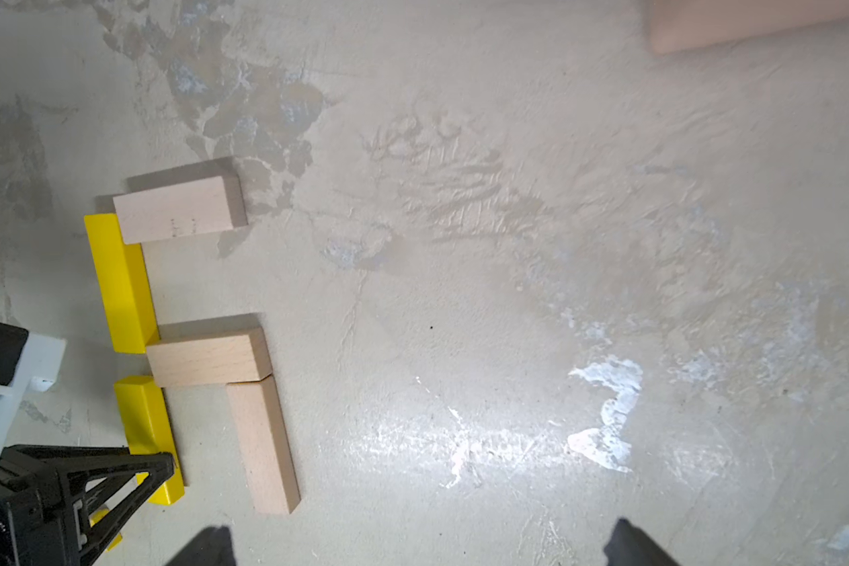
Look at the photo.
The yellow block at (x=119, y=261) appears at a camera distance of 30.0 cm.
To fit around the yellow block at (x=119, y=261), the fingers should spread 3.2 cm.
